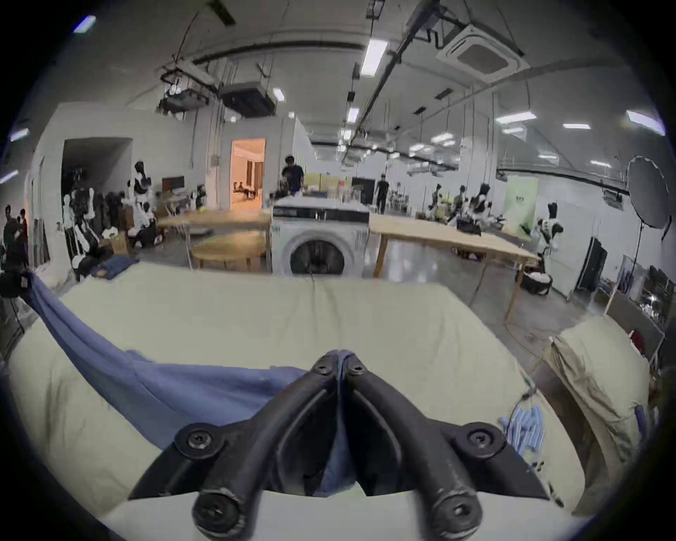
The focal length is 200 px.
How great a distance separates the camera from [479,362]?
44.7cm

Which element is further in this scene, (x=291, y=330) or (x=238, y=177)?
(x=238, y=177)

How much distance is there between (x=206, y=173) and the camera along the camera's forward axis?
442.6 centimetres

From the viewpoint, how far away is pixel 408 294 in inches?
31.59

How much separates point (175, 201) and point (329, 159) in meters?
5.261

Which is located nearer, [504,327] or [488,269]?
[504,327]

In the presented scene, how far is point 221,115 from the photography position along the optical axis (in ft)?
13.469

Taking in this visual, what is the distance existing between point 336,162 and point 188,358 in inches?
292.55

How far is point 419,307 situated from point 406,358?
11.09 inches

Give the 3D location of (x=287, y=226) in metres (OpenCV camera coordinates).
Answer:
(-0.297, -0.260, 1.132)

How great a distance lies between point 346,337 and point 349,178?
721.1 centimetres

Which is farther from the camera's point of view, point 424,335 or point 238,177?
point 238,177

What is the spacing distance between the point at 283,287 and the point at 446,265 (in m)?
3.056

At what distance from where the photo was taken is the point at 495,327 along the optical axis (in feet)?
4.884

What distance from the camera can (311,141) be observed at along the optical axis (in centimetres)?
625.7

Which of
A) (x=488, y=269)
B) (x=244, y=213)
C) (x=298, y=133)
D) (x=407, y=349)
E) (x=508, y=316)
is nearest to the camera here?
(x=407, y=349)

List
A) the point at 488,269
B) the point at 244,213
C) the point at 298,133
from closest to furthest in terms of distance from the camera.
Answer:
the point at 244,213 < the point at 488,269 < the point at 298,133

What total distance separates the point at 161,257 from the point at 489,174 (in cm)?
800.1

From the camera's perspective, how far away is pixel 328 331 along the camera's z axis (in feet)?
1.806

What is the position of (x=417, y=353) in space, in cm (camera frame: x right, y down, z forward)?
(21.7, 22.5, 49.1)

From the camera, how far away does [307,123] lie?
5877 mm

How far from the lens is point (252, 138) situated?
15.650 ft

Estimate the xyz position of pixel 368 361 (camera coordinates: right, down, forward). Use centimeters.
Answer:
(7.4, 22.2, 45.7)
